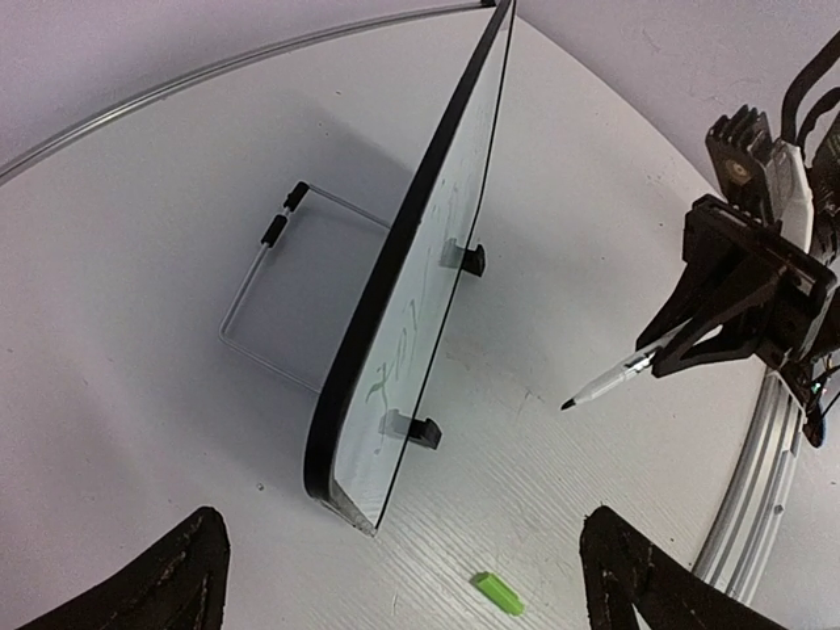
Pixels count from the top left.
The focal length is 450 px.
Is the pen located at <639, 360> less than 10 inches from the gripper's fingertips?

Yep.

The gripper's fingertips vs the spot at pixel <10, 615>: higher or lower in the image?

Higher.

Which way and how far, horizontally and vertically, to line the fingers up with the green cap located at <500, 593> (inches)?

2.5 inches right, 8.3 inches down.

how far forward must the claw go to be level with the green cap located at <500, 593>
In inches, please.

Approx. 3.6 inches.

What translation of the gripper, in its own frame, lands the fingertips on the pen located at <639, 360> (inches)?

4.6 inches right, 1.0 inches down, 4.4 inches forward.

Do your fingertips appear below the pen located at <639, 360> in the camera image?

Yep.

